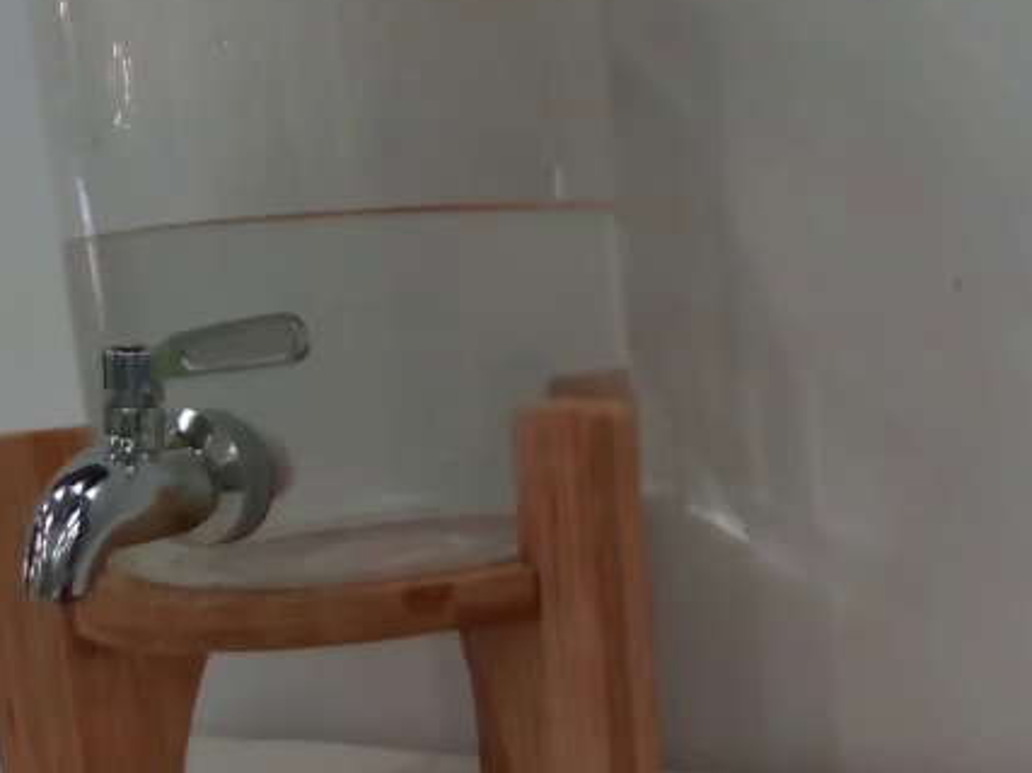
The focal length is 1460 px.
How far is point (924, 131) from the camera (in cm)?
45.1
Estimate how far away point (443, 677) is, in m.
0.574
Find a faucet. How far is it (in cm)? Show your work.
Position in the image: (172, 472)
Edge pixels: (104, 430), (272, 500)
Size in the image = sqrt((272 - 104)^2 + (500 - 430)^2) = 182 px
Actual size ≈ 4.2 cm
Distance = focal length * actual size / size in the image = 1460 * 4.2 / 182 = 33.7 cm
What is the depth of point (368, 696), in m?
0.592
